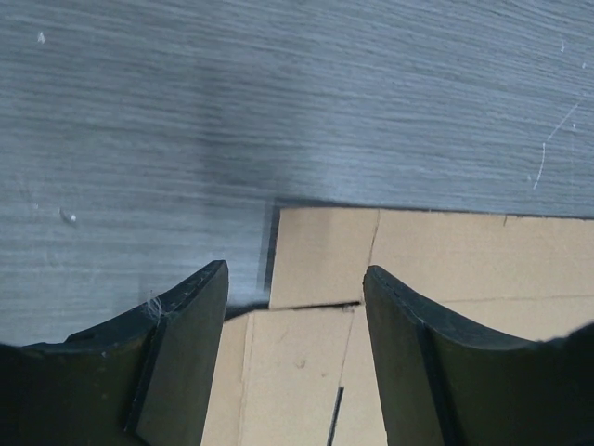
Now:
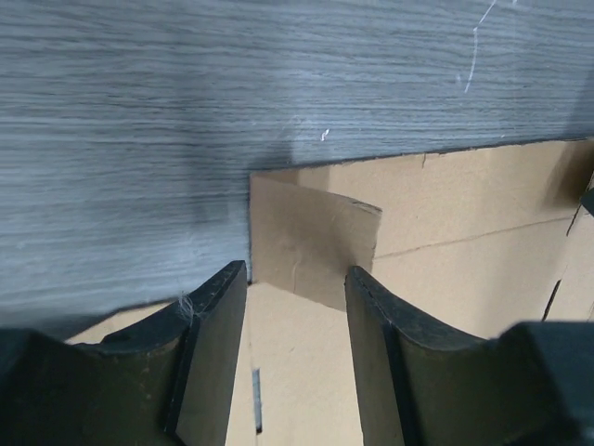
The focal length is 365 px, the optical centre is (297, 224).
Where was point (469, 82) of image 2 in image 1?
[537, 181]
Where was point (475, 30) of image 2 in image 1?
[544, 144]
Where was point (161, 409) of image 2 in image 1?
on the gripper
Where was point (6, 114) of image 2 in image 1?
[226, 183]
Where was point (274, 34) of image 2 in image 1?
[404, 141]
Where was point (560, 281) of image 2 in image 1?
out of view
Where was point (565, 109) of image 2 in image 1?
out of view
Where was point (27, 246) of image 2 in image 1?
hidden
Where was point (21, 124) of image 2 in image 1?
[232, 190]
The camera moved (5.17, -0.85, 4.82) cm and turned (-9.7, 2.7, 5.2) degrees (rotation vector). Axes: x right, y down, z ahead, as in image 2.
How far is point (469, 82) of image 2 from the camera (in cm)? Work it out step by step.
In image 1: (537, 181)
Lens distortion: small
Corrected for the turn = (537, 181) rotated by (9.7, -2.7, -5.2) degrees = (514, 97)
Shift in x = 514 − 469 = 45 px
Pixels from centre = 514 − 297 = 217 px
Depth = (focal length × move right − pixels from centre × move ahead) ÷ shift = (365 × 5.17 − 217 × 4.82) ÷ 45 = (1887.05 − 1045.94) ÷ 45 = 841.11 ÷ 45 = 18.7 cm
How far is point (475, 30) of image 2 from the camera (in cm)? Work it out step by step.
In image 1: (544, 144)
Lens distortion: small
Corrected for the turn = (544, 144) rotated by (9.7, -2.7, -5.2) degrees = (522, 57)
Shift in x = 522 − 475 = 47 px
Pixels from centre = 522 − 297 = 225 px
Depth = (focal length × move right − pixels from centre × move ahead) ÷ shift = (365 × 5.17 − 225 × 4.82) ÷ 47 = (1887.05 − 1084.5) ÷ 47 = 802.55 ÷ 47 = 17.1 cm
